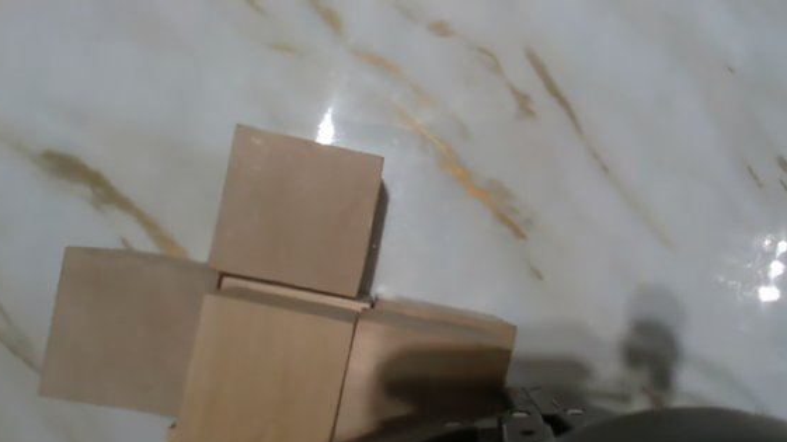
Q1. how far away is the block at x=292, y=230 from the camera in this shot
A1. approx. 25 cm

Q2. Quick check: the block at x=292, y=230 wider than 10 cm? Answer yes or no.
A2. no

